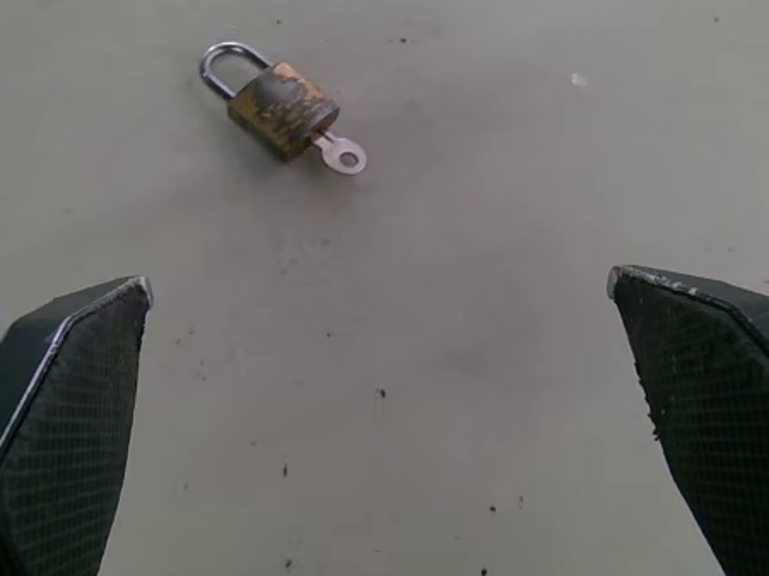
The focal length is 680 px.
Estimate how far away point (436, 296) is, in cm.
18.1
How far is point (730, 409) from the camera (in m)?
0.07
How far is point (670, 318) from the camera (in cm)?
8.5
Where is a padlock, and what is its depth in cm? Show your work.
Pixel: (281, 105)
Edge pixels: (207, 49), (359, 171)
Span in pixels = √((359 − 207)² + (171 − 49)²) = 195 px
Real span ≈ 6.1 cm
Depth = focal length × real span / span in pixels = 680 × 6.1 / 195 = 21.3 cm
